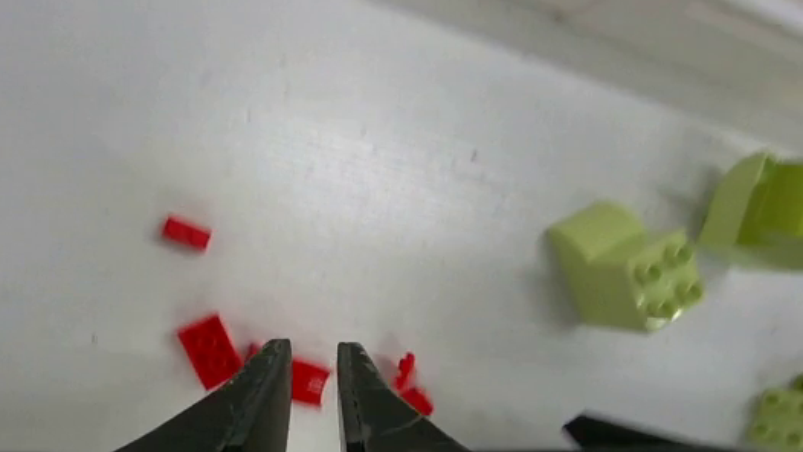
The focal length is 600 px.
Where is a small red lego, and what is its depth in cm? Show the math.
Position in the image: (177, 231)
Opposite edges: (163, 224), (207, 243)
Size in the image = √((207 − 163)² + (243 − 224)²) = 48 px
Physical size ≈ 1.6 cm
Depth = focal length × physical size / size in the image = 600 × 1.6 / 48 = 20.0 cm
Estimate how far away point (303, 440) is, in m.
0.230
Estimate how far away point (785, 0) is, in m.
0.254
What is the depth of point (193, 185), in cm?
21.2
